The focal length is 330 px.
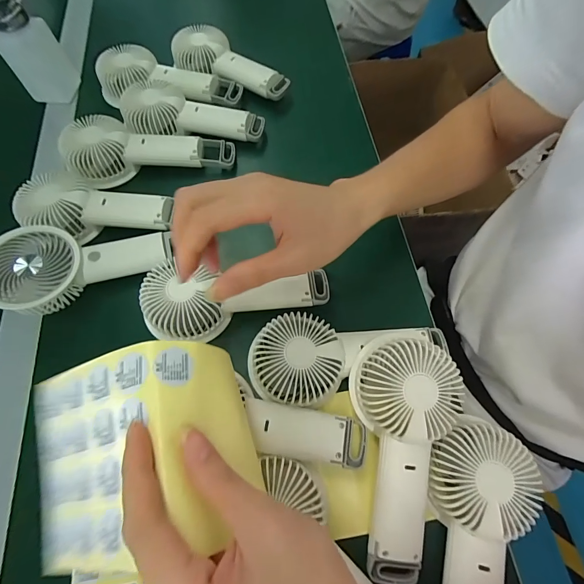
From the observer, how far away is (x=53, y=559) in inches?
7.71

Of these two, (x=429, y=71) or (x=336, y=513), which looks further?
(x=429, y=71)

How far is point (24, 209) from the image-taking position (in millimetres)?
347

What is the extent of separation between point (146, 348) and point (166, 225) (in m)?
0.207

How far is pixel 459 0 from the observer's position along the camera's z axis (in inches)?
61.35

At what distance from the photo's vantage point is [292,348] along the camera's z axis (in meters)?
0.289

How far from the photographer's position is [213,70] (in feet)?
1.544

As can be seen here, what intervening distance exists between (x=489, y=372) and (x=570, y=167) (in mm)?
220

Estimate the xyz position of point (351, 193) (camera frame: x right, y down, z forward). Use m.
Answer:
(0.046, -0.075, 0.255)

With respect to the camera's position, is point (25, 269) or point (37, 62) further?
point (37, 62)

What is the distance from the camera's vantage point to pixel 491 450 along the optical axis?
0.848ft

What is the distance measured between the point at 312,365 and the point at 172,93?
38.5 cm

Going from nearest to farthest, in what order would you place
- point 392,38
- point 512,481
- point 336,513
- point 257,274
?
1. point 257,274
2. point 512,481
3. point 336,513
4. point 392,38

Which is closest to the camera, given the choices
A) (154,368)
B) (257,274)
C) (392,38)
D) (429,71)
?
(154,368)

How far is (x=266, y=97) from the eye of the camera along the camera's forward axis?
46.2 centimetres

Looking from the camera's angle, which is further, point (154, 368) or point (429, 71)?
point (429, 71)

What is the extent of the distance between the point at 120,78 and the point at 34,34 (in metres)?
0.099

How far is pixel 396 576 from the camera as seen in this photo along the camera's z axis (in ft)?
0.818

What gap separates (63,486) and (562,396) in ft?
1.289

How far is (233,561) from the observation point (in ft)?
0.495

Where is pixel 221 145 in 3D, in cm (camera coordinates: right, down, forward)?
(-9.0, -18.7, 42.5)

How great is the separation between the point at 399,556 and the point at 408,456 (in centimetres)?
7.0

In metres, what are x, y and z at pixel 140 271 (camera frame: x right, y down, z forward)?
(-0.161, -0.021, 0.353)
